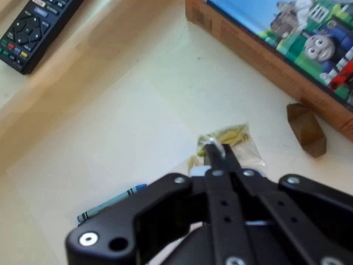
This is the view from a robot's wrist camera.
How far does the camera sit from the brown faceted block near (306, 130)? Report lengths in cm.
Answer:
About 29.5 cm.
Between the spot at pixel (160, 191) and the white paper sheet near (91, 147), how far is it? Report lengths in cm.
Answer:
Around 25.0 cm, point to point.
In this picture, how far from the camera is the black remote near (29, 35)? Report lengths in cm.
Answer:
Somewhere near 27.6 cm.
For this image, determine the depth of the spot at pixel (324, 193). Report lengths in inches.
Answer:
Around 4.5 in.
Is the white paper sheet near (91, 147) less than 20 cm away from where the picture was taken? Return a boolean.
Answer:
False
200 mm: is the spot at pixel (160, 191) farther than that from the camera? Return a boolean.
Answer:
False
